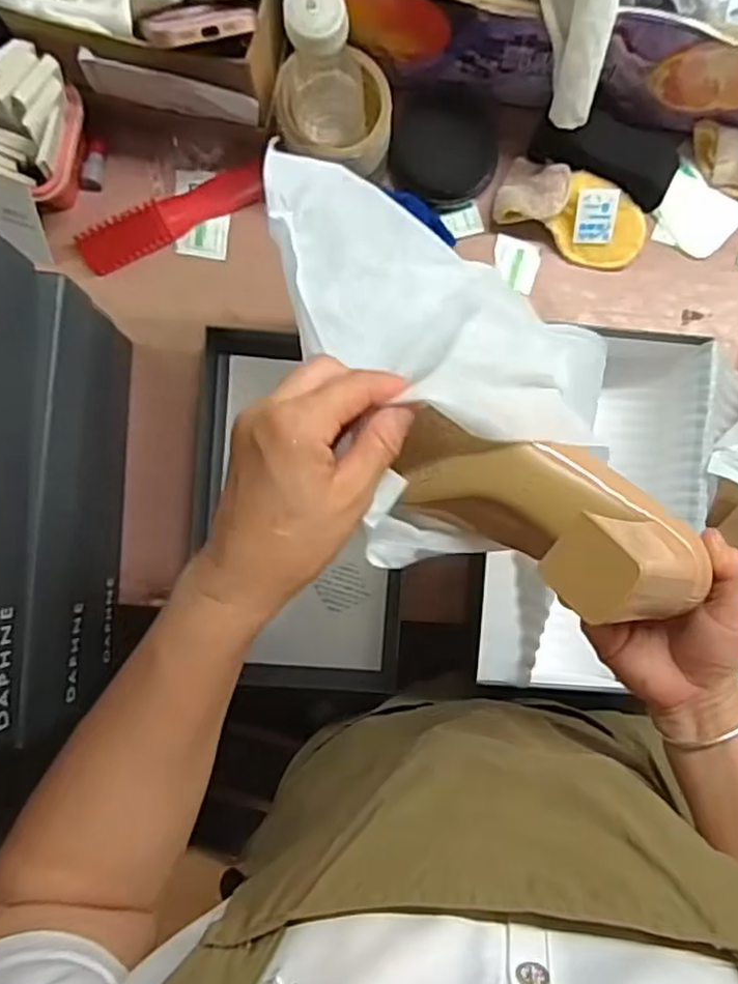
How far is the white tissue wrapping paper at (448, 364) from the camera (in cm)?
41.1
